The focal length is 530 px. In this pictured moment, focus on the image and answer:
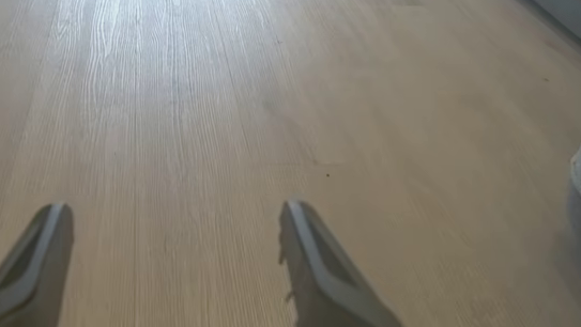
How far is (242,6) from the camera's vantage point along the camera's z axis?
1.245 meters

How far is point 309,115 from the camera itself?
0.955 metres

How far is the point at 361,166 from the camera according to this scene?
0.876 metres

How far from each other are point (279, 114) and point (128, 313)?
1.538 ft

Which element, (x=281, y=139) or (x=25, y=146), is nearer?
(x=25, y=146)

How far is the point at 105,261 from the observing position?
0.647 meters

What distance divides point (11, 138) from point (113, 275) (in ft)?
1.070

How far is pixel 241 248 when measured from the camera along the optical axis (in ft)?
2.312

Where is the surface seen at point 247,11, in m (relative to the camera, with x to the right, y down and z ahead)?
(-0.104, -0.361, 1.231)

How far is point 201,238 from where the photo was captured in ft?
2.308

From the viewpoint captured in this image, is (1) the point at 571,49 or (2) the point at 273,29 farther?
(1) the point at 571,49

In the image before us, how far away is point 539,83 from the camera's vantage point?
1165mm

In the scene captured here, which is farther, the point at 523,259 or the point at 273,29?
the point at 273,29

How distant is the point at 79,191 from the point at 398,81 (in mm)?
665

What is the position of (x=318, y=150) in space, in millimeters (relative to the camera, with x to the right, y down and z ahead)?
(41, -23, 888)

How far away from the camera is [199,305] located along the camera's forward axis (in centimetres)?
62.7

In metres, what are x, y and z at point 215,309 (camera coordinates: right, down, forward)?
(-0.091, 0.176, 0.627)

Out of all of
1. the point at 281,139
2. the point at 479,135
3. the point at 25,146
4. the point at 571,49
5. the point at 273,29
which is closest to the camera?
the point at 25,146

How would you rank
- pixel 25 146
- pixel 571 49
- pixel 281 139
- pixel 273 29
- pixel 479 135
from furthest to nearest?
pixel 571 49, pixel 273 29, pixel 479 135, pixel 281 139, pixel 25 146

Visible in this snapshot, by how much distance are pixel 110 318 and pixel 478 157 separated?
653 mm

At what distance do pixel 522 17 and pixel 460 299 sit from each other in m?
0.949

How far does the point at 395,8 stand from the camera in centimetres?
135.4

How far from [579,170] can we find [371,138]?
31.0 cm
